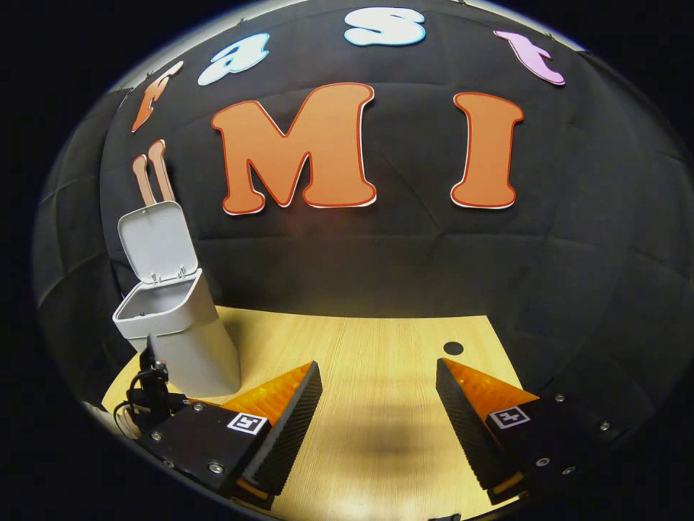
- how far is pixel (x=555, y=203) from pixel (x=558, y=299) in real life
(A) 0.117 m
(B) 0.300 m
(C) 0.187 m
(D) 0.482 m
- D
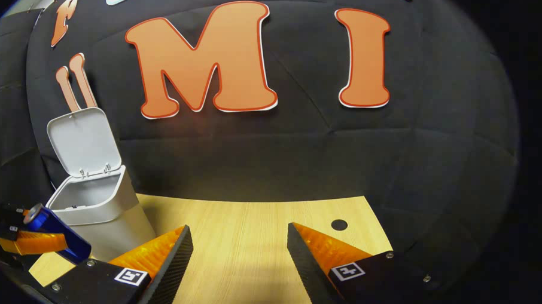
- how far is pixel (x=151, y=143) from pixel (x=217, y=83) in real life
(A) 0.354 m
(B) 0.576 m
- A
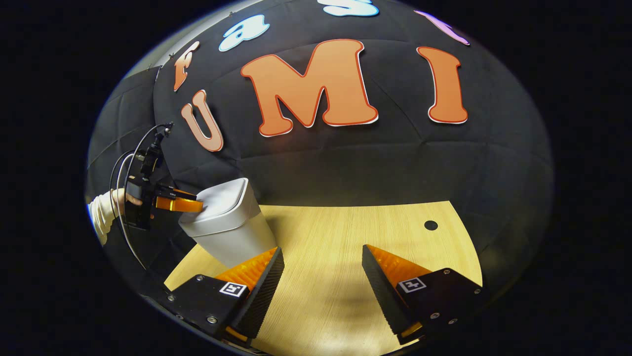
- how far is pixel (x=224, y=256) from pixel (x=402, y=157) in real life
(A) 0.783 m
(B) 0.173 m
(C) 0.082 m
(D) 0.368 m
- A
